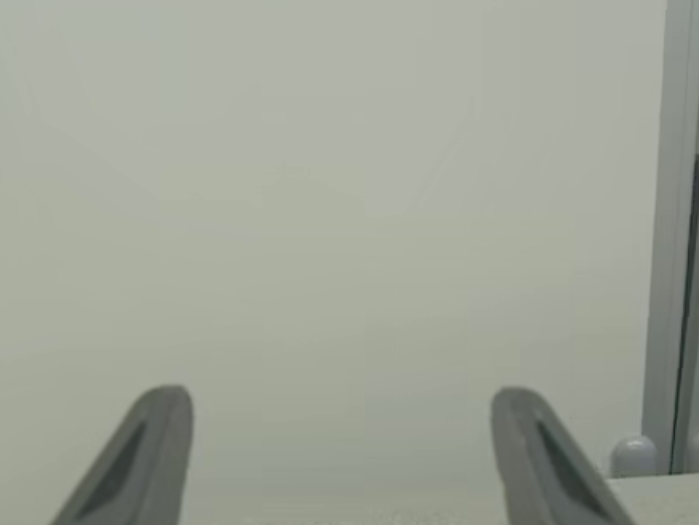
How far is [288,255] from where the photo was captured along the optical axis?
2.179 ft

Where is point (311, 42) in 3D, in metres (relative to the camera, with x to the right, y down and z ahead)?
(-0.028, -0.165, 0.621)

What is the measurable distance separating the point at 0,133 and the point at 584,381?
53.1 cm

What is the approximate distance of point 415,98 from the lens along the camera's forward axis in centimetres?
62.9

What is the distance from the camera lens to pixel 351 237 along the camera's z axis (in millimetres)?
659

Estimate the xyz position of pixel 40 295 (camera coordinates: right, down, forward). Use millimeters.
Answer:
(-264, 29, 680)

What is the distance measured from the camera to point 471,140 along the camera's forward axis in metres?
0.636

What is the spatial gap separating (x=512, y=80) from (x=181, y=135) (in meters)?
0.262

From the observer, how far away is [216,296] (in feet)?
2.219

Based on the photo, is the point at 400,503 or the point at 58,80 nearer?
the point at 400,503

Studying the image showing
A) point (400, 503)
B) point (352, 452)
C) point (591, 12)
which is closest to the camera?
point (400, 503)

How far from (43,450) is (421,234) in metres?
0.403

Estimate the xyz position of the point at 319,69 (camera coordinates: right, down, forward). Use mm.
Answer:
(-22, -146, 626)

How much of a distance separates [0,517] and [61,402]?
0.483ft

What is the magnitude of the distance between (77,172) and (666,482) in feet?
1.635

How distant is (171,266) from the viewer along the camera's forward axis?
0.671 m

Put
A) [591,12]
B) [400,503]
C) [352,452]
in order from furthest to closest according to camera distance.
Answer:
1. [352,452]
2. [591,12]
3. [400,503]

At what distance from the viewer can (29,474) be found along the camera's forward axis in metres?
0.729

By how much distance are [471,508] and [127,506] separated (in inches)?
13.19

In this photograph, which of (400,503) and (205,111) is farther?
(205,111)

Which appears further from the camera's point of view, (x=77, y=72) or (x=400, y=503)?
(x=77, y=72)

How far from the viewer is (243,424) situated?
708 millimetres

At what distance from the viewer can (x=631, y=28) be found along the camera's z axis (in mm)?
612
